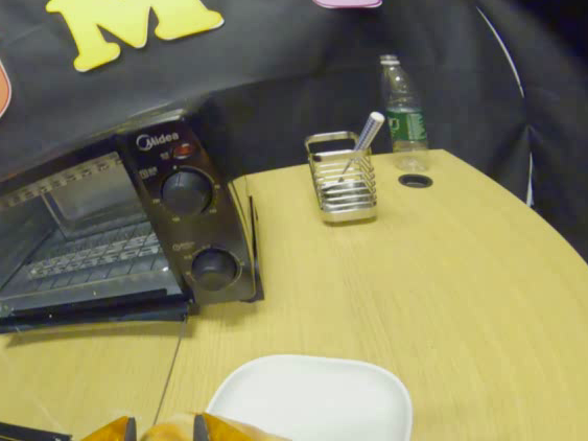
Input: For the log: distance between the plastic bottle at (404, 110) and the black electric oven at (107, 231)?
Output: around 50.1 cm
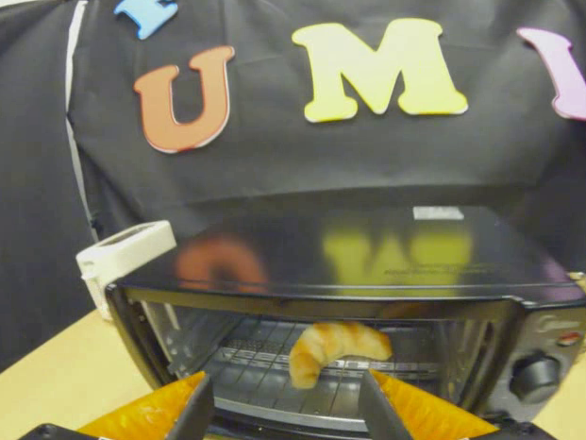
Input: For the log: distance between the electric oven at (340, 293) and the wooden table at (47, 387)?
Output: around 46.3 cm
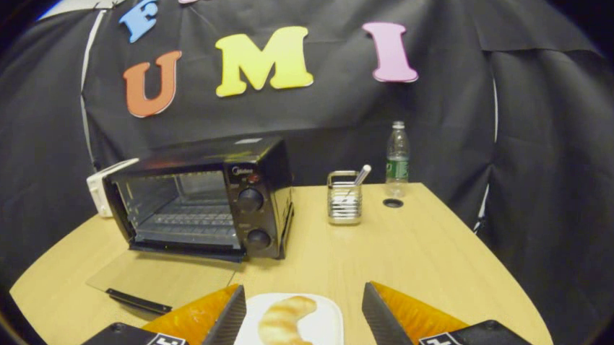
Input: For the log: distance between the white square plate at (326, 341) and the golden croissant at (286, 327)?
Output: around 5.1 cm
